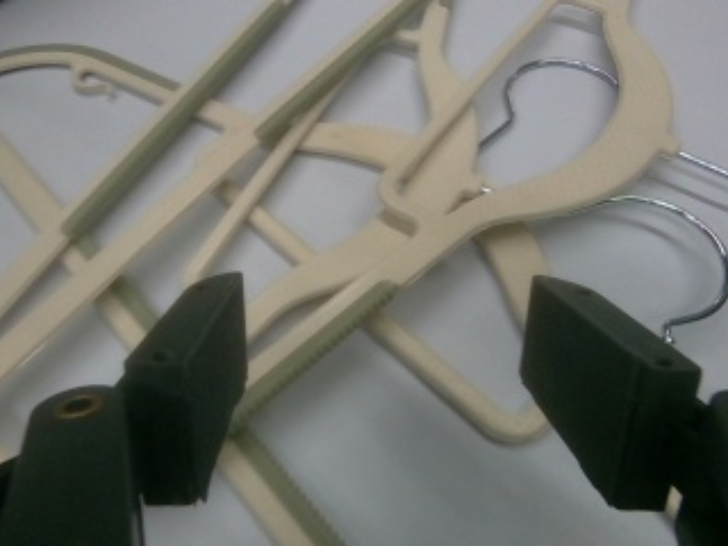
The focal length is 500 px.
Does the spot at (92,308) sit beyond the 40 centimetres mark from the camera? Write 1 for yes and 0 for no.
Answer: 0
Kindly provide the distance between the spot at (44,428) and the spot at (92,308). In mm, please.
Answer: 112 millimetres
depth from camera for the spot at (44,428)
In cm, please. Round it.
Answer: 6 centimetres
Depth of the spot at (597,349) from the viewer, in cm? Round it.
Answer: 8 centimetres
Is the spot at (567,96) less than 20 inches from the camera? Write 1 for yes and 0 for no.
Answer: 1
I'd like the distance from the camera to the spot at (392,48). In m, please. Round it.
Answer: 0.22 metres
